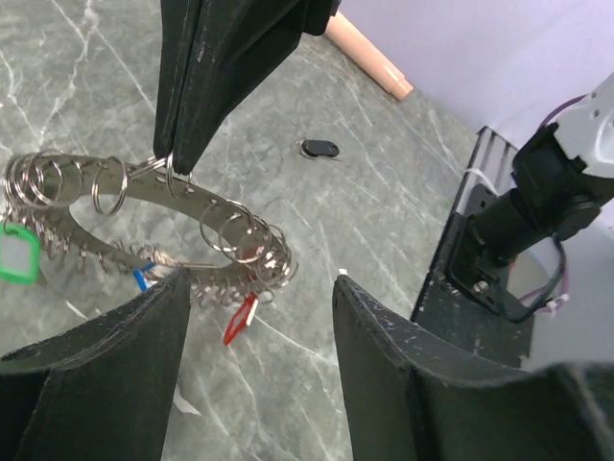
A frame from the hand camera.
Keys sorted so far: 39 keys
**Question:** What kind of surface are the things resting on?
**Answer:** A grey marble-look tabletop

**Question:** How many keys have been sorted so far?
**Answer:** So far, 39 keys have been sorted.

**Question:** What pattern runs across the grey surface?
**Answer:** Pale, marble-like veins

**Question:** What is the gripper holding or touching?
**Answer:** The tips of the black gripper are at a small metal ring on the curved metal band.

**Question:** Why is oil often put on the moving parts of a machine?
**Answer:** Oil reduces friction and wear between the moving parts.

**Question:** The surface at 363,173 and the surface at 270,335: distance?
**Answer:** 23.8 cm

**Question:** Estimate the true distance between the green key near 12,254 and the black key near 318,149.
**Answer:** 32.3 cm

**Question:** Depth to the surface at 102,419, please.
**Answer:** 7.3 cm

